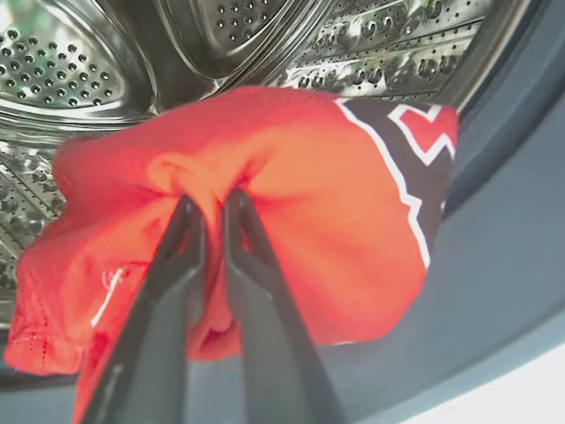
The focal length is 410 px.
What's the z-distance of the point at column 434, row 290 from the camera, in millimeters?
180 millimeters.
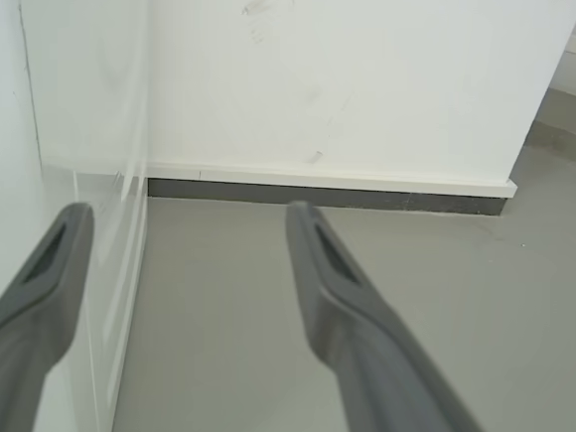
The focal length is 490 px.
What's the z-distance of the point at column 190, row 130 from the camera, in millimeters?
873 millimeters.
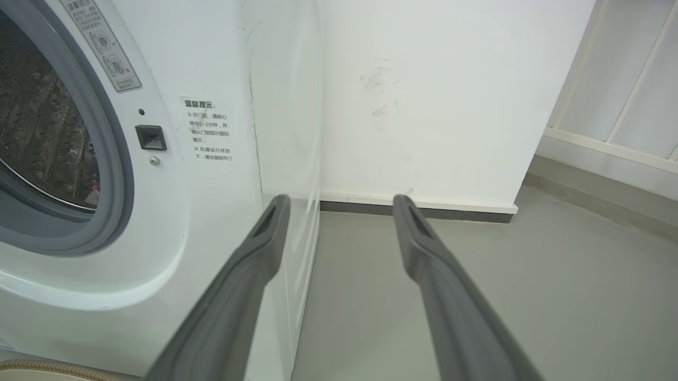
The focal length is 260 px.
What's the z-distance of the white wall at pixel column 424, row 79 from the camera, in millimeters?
737 millimeters.
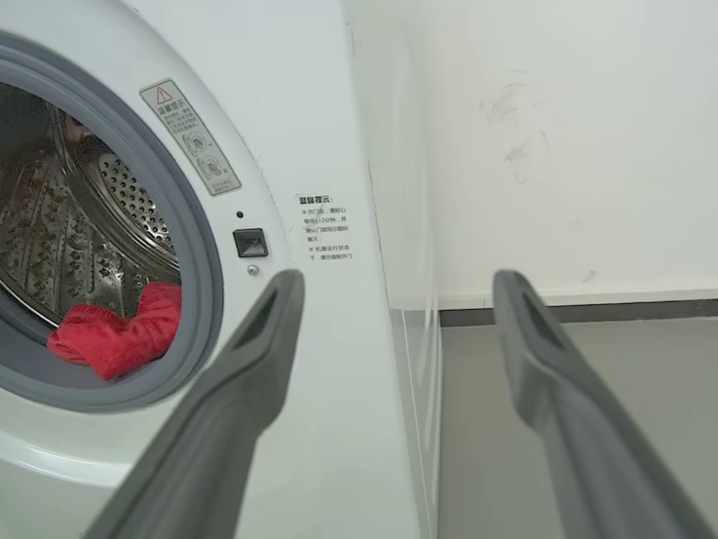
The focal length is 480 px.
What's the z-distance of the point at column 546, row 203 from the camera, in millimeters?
894 millimeters.
